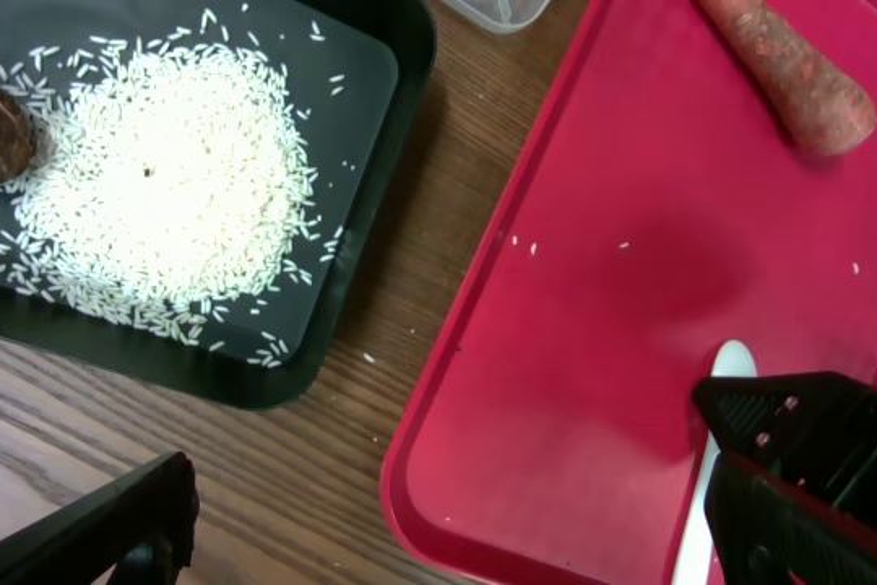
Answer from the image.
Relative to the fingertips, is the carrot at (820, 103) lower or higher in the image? higher
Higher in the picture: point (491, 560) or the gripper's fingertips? the gripper's fingertips
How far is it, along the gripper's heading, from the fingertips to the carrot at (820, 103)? 22.9 centimeters
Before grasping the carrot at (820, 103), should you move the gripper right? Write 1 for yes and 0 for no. 1
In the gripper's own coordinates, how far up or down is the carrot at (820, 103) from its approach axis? up 4.1 centimeters
